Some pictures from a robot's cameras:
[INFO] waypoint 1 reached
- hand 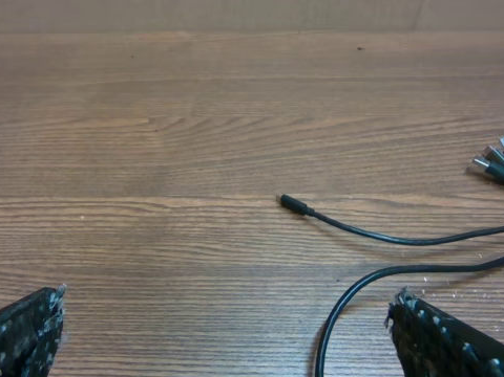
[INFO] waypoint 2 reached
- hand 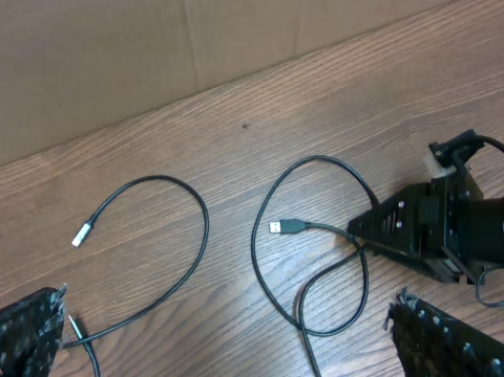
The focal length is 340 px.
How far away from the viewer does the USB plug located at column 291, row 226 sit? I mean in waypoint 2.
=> 16.1 inches
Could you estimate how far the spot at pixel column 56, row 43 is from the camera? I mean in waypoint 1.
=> 20.6 inches
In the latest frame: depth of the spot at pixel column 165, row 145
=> 17.7 inches
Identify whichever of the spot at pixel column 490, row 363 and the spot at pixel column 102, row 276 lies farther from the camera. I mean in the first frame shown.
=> The spot at pixel column 102, row 276
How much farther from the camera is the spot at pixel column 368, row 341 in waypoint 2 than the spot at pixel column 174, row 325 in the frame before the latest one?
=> 5.7 inches
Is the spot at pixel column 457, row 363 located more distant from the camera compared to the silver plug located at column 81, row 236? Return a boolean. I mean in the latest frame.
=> False
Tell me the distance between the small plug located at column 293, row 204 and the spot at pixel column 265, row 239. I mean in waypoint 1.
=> 1.6 inches
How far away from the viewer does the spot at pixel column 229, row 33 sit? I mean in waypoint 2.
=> 16.2 inches
